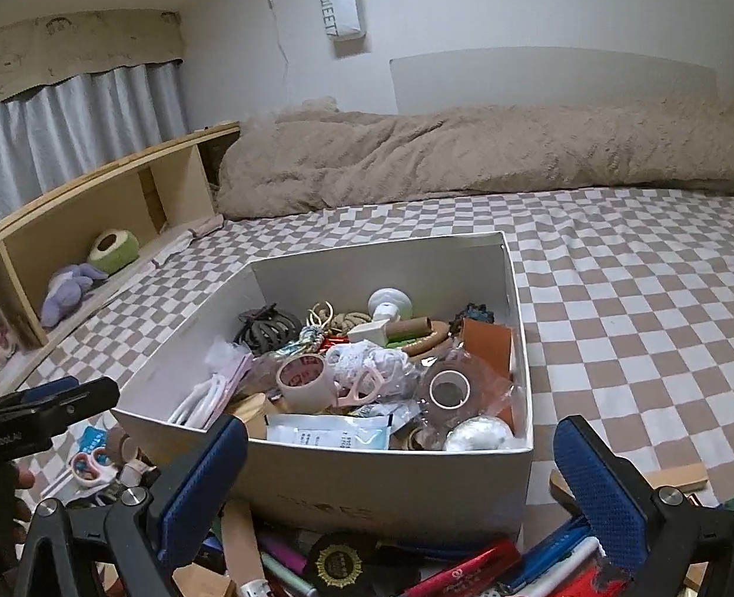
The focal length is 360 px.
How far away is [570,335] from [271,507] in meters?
0.334

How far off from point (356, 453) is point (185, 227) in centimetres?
112.8

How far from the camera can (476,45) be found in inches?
35.36

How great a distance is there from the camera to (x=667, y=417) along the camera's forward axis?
0.219 m

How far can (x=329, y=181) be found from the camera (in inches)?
37.30

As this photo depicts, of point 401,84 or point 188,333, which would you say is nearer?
point 188,333

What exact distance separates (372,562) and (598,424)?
21.0cm

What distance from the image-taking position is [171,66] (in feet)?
3.659

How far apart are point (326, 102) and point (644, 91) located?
3.458 ft

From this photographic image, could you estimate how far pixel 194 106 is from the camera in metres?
1.259

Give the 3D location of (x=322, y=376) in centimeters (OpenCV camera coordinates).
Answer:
(-3.4, 5.9, 27.0)

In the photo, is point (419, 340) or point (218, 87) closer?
point (419, 340)

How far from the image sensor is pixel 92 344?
0.551m

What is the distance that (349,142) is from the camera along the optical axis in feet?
3.104

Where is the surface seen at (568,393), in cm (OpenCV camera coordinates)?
(18.0, 8.5, 28.3)

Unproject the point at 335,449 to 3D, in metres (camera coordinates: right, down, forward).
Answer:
(-0.015, 0.069, 0.157)

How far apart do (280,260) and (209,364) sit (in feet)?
0.486

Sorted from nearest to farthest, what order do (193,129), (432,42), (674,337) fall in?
(674,337) → (432,42) → (193,129)

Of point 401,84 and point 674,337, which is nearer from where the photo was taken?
point 674,337

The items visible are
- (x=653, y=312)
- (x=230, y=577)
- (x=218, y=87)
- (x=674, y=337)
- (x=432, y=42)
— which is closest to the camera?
(x=230, y=577)

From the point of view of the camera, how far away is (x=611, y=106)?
0.695 meters

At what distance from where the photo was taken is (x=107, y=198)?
2.965 ft

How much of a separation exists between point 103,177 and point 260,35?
2.621ft
